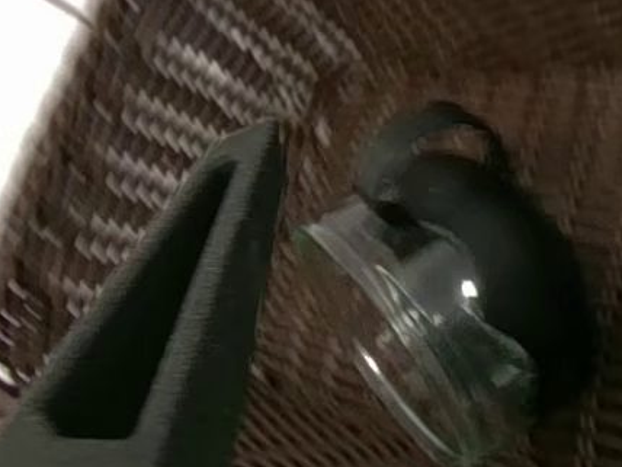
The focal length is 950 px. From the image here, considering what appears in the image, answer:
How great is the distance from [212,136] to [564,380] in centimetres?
17.8

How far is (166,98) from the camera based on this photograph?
36.4cm

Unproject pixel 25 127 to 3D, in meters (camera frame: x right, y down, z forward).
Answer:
(-0.165, -0.063, 0.585)

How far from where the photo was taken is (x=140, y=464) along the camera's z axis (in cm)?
7.9

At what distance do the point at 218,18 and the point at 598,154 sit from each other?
0.531 ft

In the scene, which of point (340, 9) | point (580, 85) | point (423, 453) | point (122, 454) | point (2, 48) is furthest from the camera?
point (2, 48)

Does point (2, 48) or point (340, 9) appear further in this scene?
point (2, 48)

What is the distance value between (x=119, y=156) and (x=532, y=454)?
0.607ft

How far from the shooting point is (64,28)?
590 millimetres

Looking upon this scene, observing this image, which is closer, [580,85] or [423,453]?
[423,453]

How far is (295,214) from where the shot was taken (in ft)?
1.223

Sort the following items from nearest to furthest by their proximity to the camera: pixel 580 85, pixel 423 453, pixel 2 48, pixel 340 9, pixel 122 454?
pixel 122 454 < pixel 423 453 < pixel 580 85 < pixel 340 9 < pixel 2 48

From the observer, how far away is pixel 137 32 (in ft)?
1.177

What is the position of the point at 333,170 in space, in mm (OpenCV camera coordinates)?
(10, -25, 370)

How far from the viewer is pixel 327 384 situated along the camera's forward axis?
328 millimetres

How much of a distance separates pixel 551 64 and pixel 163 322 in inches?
9.40

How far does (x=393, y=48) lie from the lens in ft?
1.182

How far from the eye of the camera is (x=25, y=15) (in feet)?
1.885

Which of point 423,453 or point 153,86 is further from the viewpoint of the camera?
point 153,86

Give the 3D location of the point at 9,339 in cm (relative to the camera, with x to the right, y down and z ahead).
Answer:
(-9.8, 3.5, 33.3)

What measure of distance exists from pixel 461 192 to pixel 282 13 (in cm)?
15.0

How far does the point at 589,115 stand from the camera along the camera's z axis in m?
0.288

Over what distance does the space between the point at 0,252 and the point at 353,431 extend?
13.9cm
